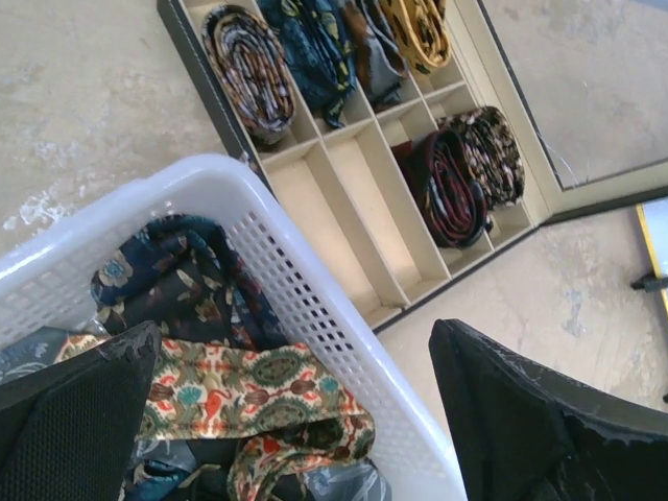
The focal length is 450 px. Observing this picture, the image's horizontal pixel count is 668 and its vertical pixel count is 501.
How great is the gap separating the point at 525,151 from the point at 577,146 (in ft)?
0.52

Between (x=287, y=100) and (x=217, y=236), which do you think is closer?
(x=217, y=236)

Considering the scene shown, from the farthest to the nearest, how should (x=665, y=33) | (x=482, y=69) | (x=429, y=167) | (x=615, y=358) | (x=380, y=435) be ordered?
(x=665, y=33)
(x=615, y=358)
(x=482, y=69)
(x=429, y=167)
(x=380, y=435)

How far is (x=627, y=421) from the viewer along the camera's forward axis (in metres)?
0.07

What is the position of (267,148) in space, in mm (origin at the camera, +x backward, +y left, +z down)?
(-391, 58, -88)

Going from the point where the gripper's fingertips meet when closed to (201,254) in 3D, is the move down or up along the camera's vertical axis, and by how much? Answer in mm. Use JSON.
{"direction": "up", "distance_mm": 24}

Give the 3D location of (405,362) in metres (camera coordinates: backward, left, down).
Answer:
(-0.437, -0.070, 0.109)

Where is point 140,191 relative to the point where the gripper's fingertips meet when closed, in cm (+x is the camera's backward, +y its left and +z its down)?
(-11.8, 10.6, -6.2)

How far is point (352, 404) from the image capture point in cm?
33.1

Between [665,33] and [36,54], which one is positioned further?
[665,33]

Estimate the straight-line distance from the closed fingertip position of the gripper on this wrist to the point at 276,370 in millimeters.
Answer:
208

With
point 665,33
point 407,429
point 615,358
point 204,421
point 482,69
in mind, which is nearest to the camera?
point 204,421

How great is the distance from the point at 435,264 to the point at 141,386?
32.7cm

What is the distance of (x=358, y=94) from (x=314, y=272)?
0.19 m

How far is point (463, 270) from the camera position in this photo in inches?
16.46

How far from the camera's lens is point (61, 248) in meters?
0.25

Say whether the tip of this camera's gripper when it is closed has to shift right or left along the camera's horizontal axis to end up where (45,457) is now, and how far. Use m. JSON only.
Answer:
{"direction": "left", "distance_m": 0.046}

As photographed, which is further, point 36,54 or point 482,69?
point 482,69

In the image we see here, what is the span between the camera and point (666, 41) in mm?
669

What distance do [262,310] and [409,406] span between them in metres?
0.14

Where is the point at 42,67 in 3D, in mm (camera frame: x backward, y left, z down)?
(-348, 230, -145)

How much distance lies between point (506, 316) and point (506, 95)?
0.762 feet

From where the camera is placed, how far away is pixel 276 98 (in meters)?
0.36

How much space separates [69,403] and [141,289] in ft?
0.73

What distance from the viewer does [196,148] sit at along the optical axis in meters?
0.39

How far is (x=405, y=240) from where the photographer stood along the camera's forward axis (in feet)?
1.47

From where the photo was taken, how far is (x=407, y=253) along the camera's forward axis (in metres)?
0.45
